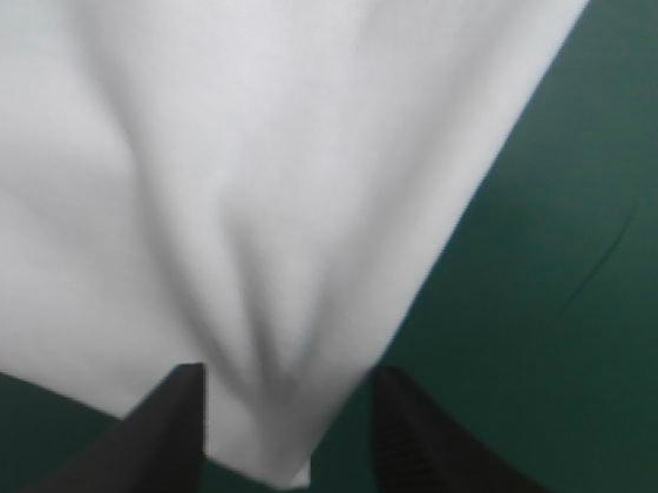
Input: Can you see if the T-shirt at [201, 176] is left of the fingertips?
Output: yes
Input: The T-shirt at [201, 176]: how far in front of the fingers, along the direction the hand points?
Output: Around 4.2 centimetres forward.
